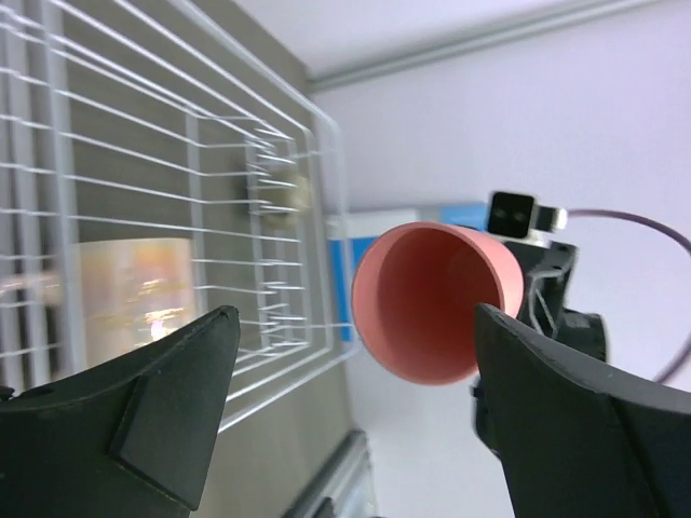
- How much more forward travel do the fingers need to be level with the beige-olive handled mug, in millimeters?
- Approx. 72 mm.
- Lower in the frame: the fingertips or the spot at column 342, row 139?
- The fingertips are lower in the frame.
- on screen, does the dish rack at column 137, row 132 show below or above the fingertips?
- The dish rack at column 137, row 132 appears above the fingertips in the photo.
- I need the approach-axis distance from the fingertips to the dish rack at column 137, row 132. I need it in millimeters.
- That'd be 261 mm.
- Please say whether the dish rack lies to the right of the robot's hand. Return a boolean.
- false
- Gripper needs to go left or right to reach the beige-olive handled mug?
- Left, that's it.
